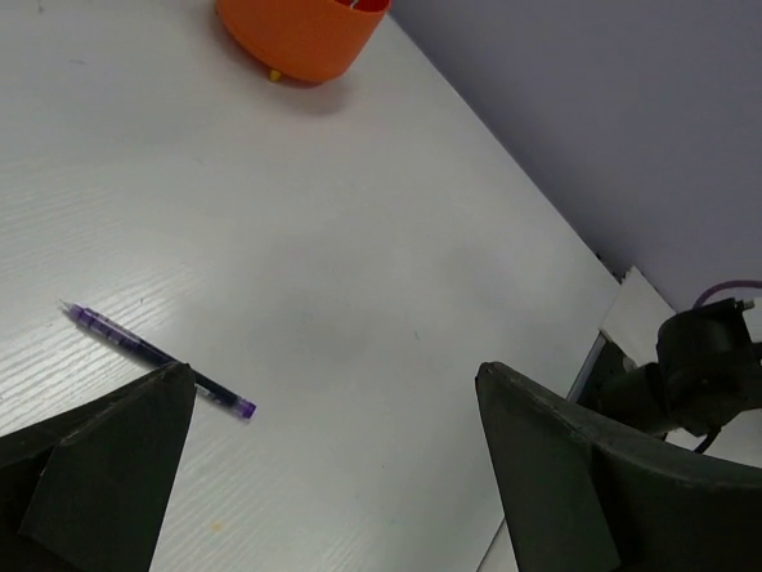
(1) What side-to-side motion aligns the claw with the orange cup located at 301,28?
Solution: Left by 37 millimetres
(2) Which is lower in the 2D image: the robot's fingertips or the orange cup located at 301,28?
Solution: The robot's fingertips
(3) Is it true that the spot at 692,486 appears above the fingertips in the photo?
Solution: No
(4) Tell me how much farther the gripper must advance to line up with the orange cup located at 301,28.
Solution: About 374 millimetres
